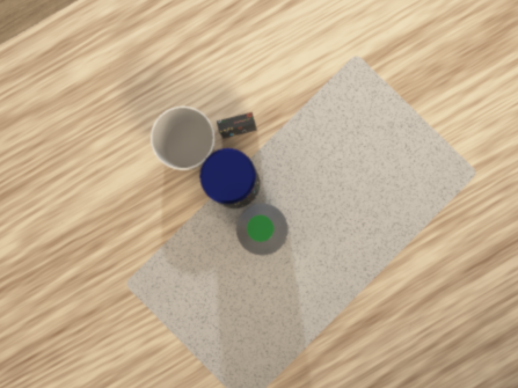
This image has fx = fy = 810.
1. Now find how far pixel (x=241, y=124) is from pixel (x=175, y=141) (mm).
107 mm
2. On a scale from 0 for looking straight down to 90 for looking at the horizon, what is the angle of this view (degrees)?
4°
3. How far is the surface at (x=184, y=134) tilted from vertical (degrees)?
90°
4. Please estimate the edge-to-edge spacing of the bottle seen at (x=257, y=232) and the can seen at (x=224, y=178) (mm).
10 mm
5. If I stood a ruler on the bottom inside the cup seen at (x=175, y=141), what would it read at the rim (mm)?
61 mm
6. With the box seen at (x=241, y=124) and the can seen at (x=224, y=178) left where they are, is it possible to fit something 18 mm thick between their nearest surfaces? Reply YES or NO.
YES
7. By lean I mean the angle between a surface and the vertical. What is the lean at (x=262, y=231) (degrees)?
90°
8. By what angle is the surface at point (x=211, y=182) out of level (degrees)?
1°
